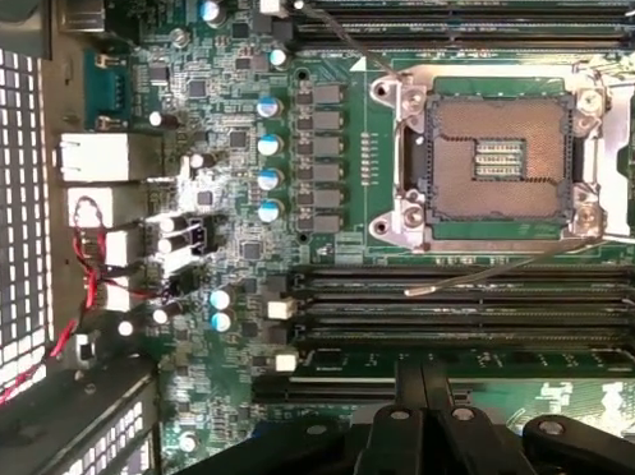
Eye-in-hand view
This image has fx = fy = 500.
Prompt: If this photo were printed on thin paper and viewed from the printed side, on which side would the processor socket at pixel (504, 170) be: left or right? Answer in JSON.
Response: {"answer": "right"}

Prompt: If you stood where the camera is, facing the same way, which way, left or right, would you turn your head to look straight at the processor socket? Answer in JSON.
Response: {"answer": "right"}

